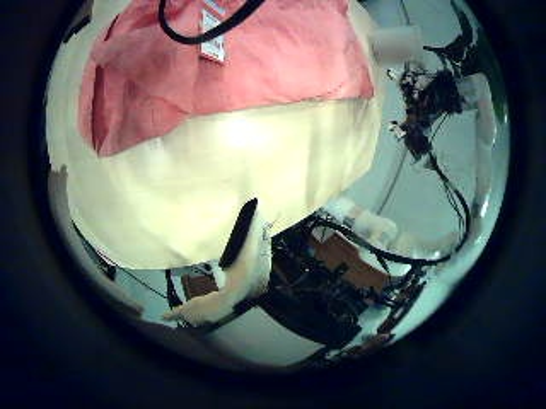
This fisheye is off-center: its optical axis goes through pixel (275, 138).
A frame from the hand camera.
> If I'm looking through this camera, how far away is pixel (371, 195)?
Pixel (371, 195) lies at roughly 103.6 cm from the camera.
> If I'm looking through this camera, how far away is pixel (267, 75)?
Pixel (267, 75) lies at roughly 16.5 cm from the camera.
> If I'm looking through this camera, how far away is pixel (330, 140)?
Pixel (330, 140) lies at roughly 32.6 cm from the camera.
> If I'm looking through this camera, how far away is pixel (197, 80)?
Pixel (197, 80) lies at roughly 11.9 cm from the camera.
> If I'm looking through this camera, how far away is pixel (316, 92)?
Pixel (316, 92) lies at roughly 21.5 cm from the camera.
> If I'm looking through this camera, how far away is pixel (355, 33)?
Pixel (355, 33) lies at roughly 28.6 cm from the camera.
